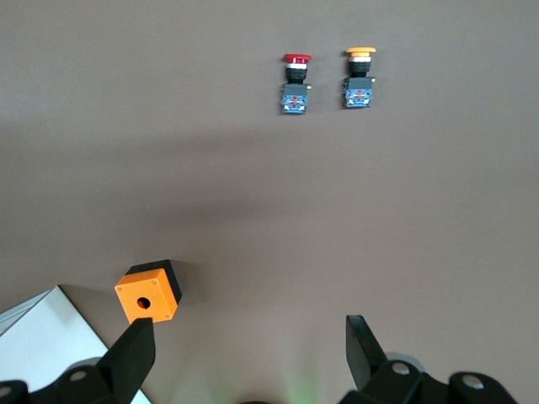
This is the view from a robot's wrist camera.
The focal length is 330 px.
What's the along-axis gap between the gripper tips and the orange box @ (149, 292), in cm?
I'd say 33.4cm.
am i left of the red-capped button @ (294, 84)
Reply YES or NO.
YES
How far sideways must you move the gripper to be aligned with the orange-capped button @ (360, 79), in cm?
Best guess: 13.4cm to the right.
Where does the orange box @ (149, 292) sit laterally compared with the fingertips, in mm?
Looks like 176mm to the left.
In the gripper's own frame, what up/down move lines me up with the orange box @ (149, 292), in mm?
In the gripper frame, the vertical correction needed to align with the orange box @ (149, 292) is 119mm down.
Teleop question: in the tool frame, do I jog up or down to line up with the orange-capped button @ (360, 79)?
Shift up.
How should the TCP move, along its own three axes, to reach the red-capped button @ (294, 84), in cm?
You'd move 4.5cm to the right, 18.7cm up and 30.0cm forward.
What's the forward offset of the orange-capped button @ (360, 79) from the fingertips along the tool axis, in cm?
About 29.7cm, forward only.
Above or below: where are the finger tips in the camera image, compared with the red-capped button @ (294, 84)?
The finger tips appear below the red-capped button @ (294, 84) in the camera image.
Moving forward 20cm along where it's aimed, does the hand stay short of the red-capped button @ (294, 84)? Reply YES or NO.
YES
